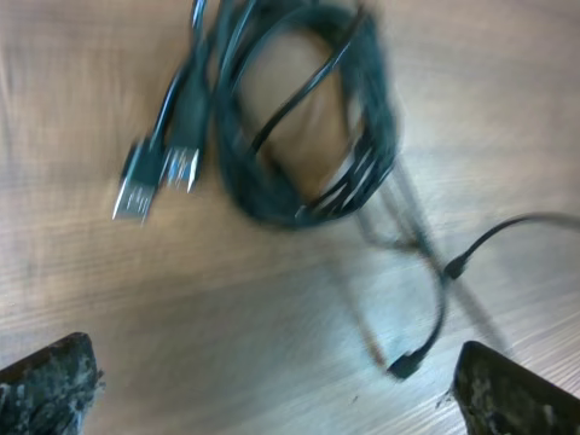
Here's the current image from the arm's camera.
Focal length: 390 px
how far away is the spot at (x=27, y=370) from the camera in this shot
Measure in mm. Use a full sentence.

The spot at (x=27, y=370) lies at roughly 70 mm from the camera.

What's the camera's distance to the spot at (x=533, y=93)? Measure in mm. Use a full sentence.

In camera coordinates, the spot at (x=533, y=93) has a depth of 303 mm.

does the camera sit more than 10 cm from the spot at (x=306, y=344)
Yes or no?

Yes.

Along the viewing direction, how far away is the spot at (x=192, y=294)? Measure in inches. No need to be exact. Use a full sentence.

The camera sees the spot at (x=192, y=294) at a depth of 7 in.

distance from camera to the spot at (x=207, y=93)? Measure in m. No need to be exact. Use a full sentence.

The range from the camera to the spot at (x=207, y=93) is 0.16 m.

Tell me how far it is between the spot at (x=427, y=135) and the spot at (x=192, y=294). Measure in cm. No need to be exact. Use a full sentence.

The direct distance between the spot at (x=427, y=135) and the spot at (x=192, y=294) works out to 17 cm.

